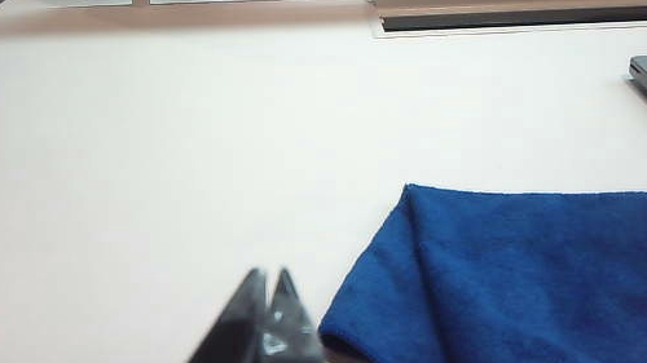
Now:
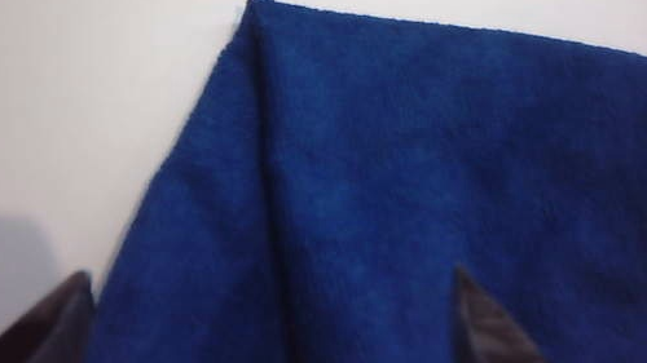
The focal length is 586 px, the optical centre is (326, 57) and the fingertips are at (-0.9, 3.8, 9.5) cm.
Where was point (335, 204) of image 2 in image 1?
[458, 264]
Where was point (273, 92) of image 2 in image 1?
[419, 217]
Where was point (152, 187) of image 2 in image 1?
[357, 259]
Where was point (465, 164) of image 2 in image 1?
[540, 254]
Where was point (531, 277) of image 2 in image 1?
[589, 303]
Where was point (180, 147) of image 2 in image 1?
[371, 242]
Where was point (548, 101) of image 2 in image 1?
[588, 220]
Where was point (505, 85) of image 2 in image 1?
[561, 216]
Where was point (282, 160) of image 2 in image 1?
[426, 244]
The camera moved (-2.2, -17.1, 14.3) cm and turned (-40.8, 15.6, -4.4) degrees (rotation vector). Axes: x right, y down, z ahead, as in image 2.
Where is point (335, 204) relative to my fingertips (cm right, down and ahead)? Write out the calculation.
In image 1: (458, 264)
Lens distortion: small
Without the rotation = (458, 264) rotated by (40.8, -15.6, 4.4) degrees = (291, -171)
Parallax in y = -171 − 204 = -375 px
Pixels from centre = -171 − 57 = -228 px
Depth = (focal length × move down − pixels from centre × move ahead) ÷ parallax = (586 × (-17.1) − (-228) × 14.3) ÷ (-375) = (-10020.6 − (-3260.4)) ÷ (-375) = -6760.2 ÷ (-375) = 18.0 cm
Right of the camera = (x − centre x) × depth ÷ focal length = (335 − 326) × 18.0 ÷ 586 = 0.3 cm
Down from the camera = (y − centre y) × depth ÷ focal length = (204 − 57) × 18.0 ÷ 586 = 4.5 cm
Offset = (right, down, depth) − fingertips = (0.3, 4.5, 18.0) − (-0.9, 3.8, 9.5) = (1.2, 0.7, 8.5) cm
Between the fingers? no
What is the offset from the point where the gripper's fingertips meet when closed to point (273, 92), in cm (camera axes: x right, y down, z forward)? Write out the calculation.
In image 1: (419, 217)
Lens distortion: small
Without the rotation = (419, 217) rotated by (40.8, -15.6, 4.4) degrees = (256, -225)
Parallax in y = -225 − 92 = -317 px
Pixels from centre = -225 − 57 = -282 px
Depth = (focal length × move down − pixels from centre × move ahead) ÷ parallax = (586 × (-17.1) − (-282) × 14.3) ÷ (-317) = (-10020.6 − (-4032.6)) ÷ (-317) = -5988 ÷ (-317) = 18.9 cm
Right of the camera = (x − centre x) × depth ÷ focal length = (273 − 326) × 18.9 ÷ 586 = -1.7 cm
Down from the camera = (y − centre y) × depth ÷ focal length = (92 − 57) × 18.9 ÷ 586 = 1.1 cm
Offset = (right, down, depth) − fingertips = (-1.7, 1.1, 18.9) − (-0.9, 3.8, 9.5) = (-0.8, -2.7, 9.4) cm
Between the fingers? no
